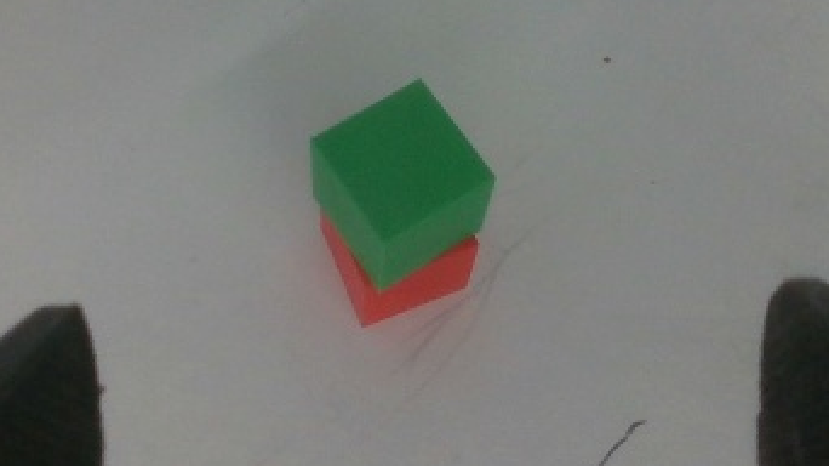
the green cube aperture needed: 0.06 metres
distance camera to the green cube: 0.41 metres
